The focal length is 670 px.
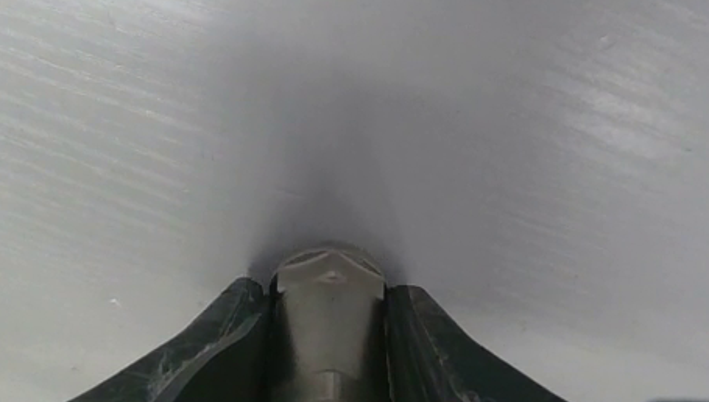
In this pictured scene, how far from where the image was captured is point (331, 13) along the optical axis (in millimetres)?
121

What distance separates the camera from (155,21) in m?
0.122

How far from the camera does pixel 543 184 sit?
14.2 cm

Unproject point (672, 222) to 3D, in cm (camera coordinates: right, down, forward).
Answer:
(6.9, 0.5, 14.7)

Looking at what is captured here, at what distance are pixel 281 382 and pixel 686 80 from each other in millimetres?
93

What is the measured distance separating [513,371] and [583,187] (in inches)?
2.51

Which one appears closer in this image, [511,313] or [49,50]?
[49,50]

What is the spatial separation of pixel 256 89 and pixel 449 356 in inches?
2.53

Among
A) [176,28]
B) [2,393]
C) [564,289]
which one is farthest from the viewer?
[2,393]

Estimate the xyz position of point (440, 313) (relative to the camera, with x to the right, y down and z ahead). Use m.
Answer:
(0.014, 0.019, 0.113)

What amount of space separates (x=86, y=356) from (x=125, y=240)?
0.044 meters

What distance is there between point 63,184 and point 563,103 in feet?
0.344

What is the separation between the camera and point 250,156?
0.138m

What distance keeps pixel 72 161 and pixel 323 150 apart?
53 millimetres

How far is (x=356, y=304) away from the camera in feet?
0.416

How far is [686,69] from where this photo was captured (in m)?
0.127

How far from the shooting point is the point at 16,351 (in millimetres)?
174

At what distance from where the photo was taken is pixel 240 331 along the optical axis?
0.361 ft

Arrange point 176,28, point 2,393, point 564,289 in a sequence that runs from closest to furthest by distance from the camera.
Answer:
1. point 176,28
2. point 564,289
3. point 2,393

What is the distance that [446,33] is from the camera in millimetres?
123

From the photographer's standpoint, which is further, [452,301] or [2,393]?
[2,393]

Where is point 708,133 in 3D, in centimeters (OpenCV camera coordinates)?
(7.0, -1.3, 13.4)

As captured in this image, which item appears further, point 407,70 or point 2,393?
point 2,393
